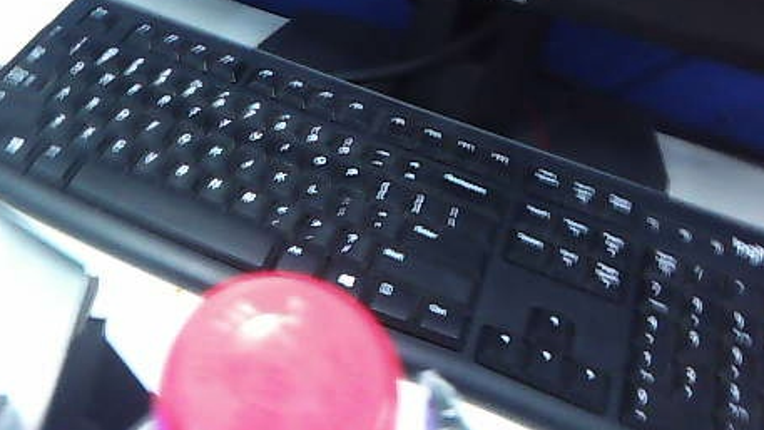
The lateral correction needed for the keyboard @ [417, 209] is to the right.
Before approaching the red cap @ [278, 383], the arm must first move 0.007 metres to the right and 0.008 metres up.
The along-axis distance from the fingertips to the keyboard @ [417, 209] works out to 0.245 metres.
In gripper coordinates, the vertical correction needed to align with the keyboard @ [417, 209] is 0.169 metres down.
